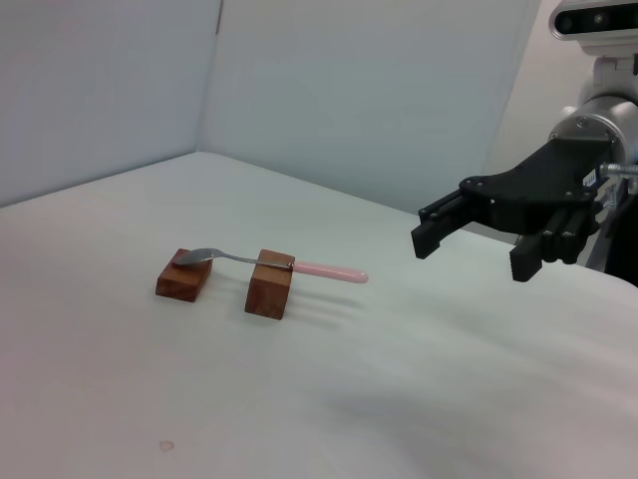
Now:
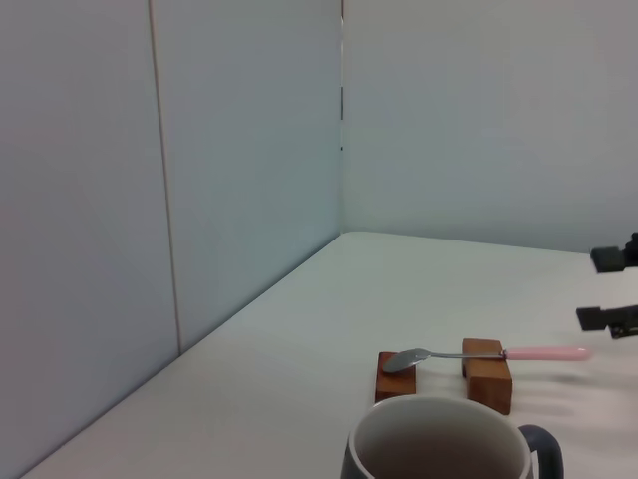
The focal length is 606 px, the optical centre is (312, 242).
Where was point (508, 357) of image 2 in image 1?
[294, 269]
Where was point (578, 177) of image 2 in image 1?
[422, 142]
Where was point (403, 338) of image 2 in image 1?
[213, 245]
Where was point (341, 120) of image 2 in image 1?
[215, 34]
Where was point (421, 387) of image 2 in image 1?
[210, 286]
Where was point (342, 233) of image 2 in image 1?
[197, 151]
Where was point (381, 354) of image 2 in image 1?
[179, 250]
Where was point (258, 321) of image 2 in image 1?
[71, 205]
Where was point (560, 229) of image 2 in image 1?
[398, 188]
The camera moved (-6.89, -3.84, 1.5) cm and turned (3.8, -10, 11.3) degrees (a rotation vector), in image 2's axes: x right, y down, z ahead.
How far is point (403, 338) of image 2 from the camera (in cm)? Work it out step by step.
Same point in image 1: (213, 245)
Lens distortion: small
Corrected for the turn = (213, 245) rotated by (-3.8, 10, -11.3) degrees = (325, 294)
Disparity in x = 325 - 403 = -78 px
Pixels from centre = 325 - 312 = 13 px
Depth = (focal length * move right - pixels from centre * move ahead) / disparity = (606 * (-6.89) - 13 * 1.5) / (-78) = (-4175.34 - 19.5) / (-78) = -4194.84 / (-78) = 53.8 cm
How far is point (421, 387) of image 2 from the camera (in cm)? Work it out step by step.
Same point in image 1: (210, 286)
Lens distortion: small
Corrected for the turn = (210, 286) rotated by (-3.8, 10, -11.3) degrees = (330, 334)
Disparity in x = 330 - 421 = -91 px
Pixels from centre = 330 - 312 = 18 px
Depth = (focal length * move right - pixels from centre * move ahead) / disparity = (606 * (-6.89) - 18 * 1.5) / (-91) = (-4175.34 - 27) / (-91) = -4202.34 / (-91) = 46.2 cm
